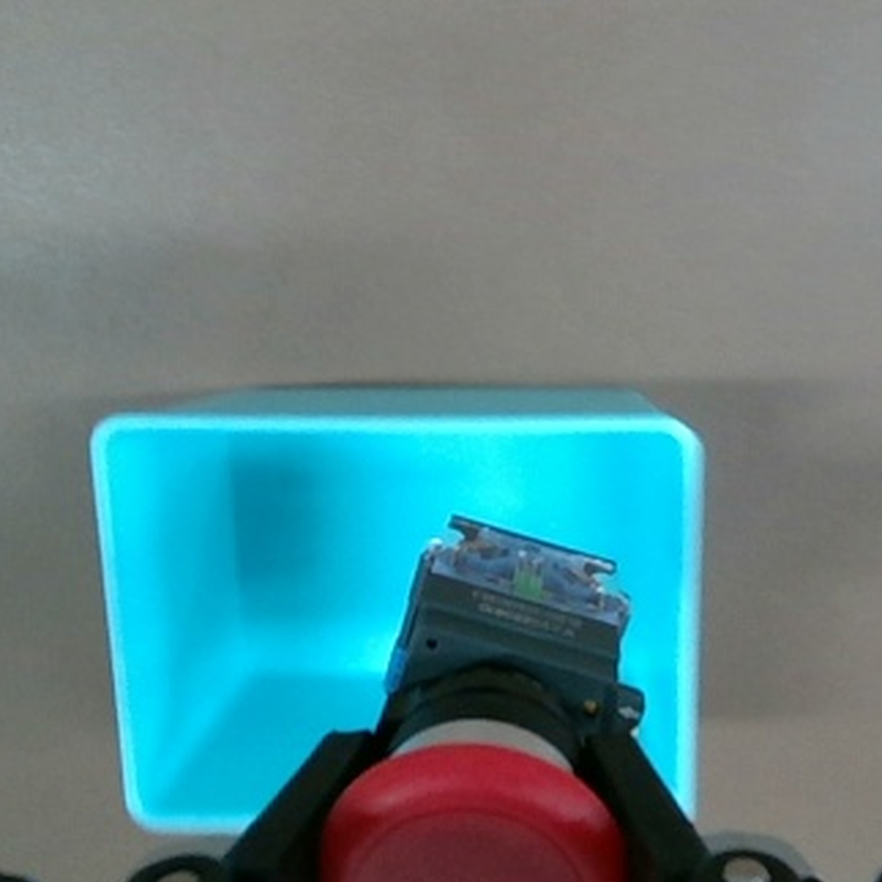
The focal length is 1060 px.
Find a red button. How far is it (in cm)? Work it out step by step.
Position in the image: (471, 853)
Endpoints: (320, 879), (623, 879)
Apparent span = 623 - 320 = 303 px
Physical span: about 3.5 cm
Distance = focal length * physical span / apparent span = 1060 * 3.5 / 303 = 12.2 cm
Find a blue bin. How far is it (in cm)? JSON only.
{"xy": [271, 517], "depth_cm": 32.1}
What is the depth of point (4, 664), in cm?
33.4
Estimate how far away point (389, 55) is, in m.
0.296
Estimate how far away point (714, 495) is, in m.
0.318
